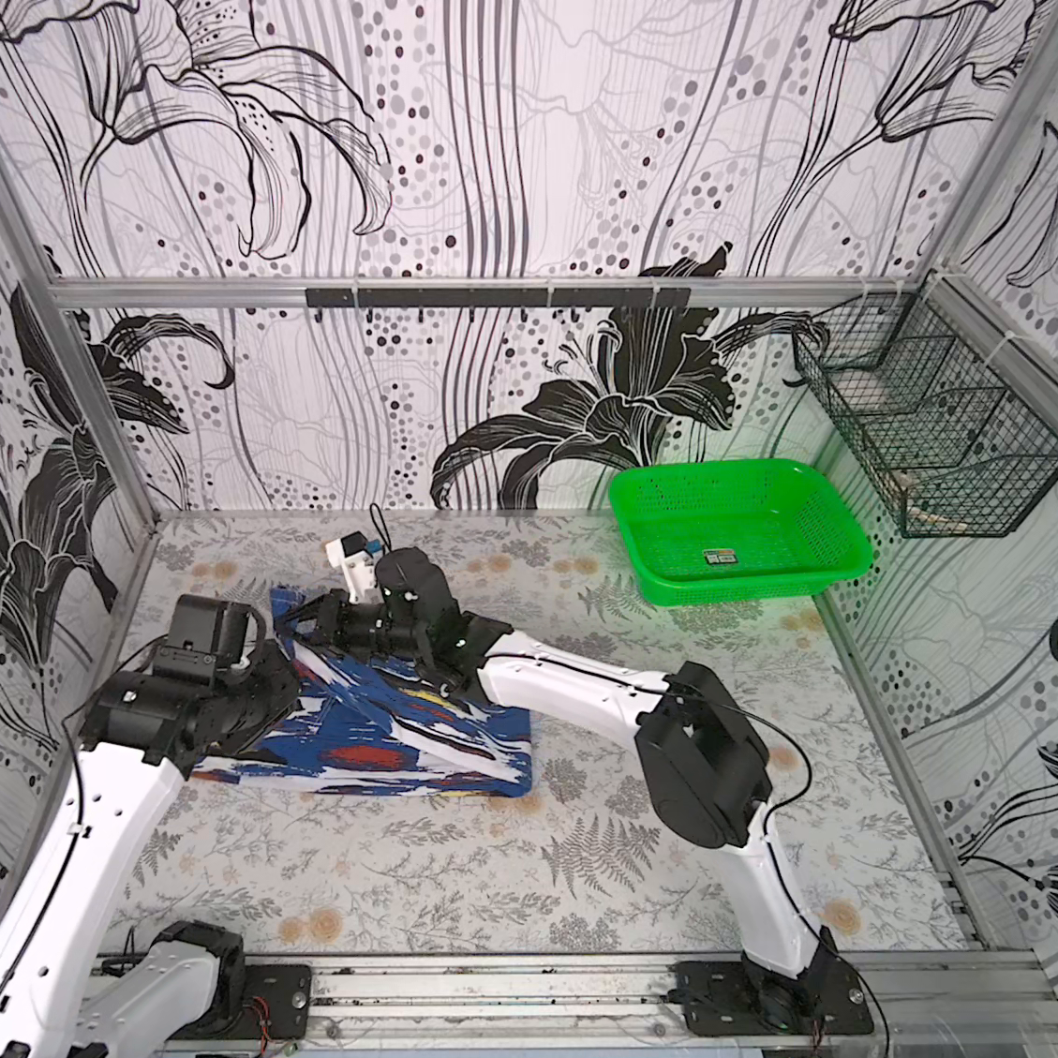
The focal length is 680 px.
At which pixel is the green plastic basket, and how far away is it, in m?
(688, 536), 1.194 m
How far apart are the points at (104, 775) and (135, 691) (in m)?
0.061
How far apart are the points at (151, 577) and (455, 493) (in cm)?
54.5
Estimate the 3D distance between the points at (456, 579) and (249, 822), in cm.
49.2
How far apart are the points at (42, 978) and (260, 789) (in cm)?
52.3
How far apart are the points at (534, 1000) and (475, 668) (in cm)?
40.3
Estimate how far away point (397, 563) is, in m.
0.693
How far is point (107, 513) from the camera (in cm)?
115.4
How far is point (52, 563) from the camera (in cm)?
99.1
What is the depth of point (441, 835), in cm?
87.5
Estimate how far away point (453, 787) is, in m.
0.906
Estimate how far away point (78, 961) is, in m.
0.424
